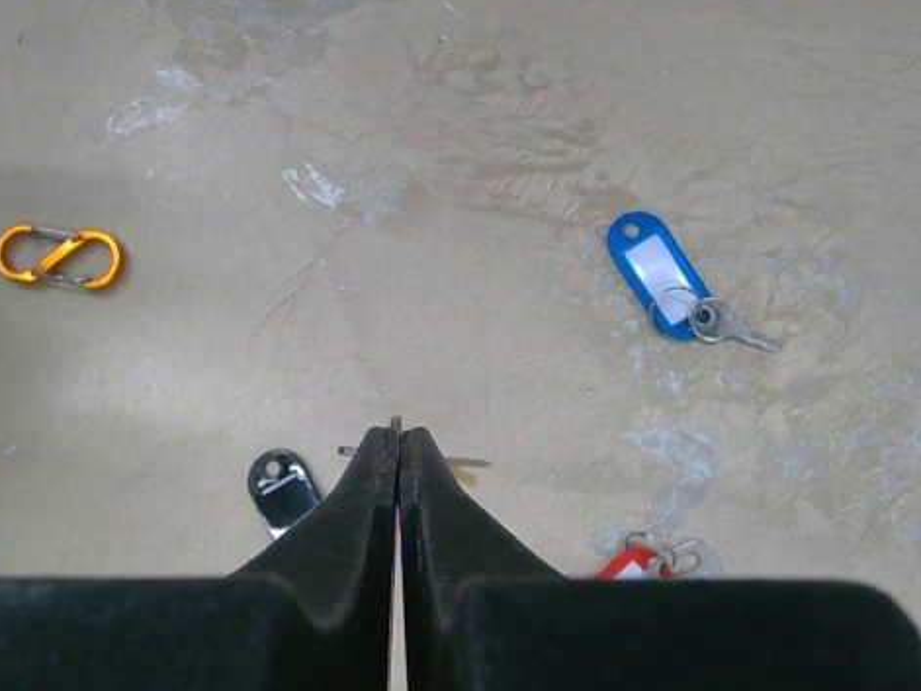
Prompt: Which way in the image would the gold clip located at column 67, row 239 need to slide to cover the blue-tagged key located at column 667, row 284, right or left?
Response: Right.

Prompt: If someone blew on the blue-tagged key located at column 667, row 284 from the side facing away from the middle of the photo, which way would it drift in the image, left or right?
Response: Left.

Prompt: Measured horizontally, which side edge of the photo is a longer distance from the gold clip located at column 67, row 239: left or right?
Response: Right.

